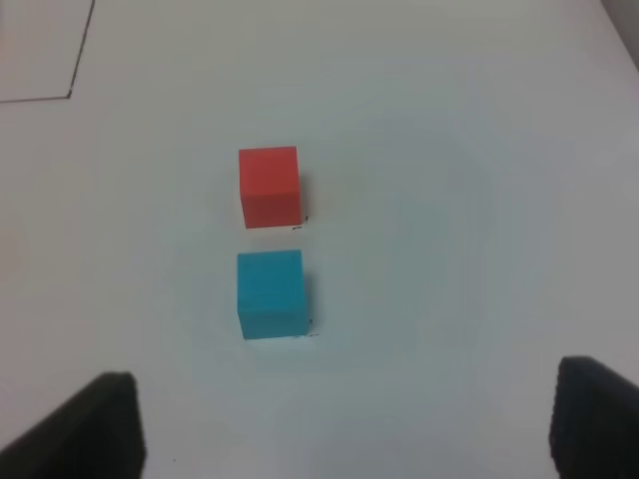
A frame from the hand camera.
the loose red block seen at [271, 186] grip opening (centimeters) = 4.1
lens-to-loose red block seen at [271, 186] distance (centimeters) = 40.2
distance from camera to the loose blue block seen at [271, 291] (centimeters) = 35.9
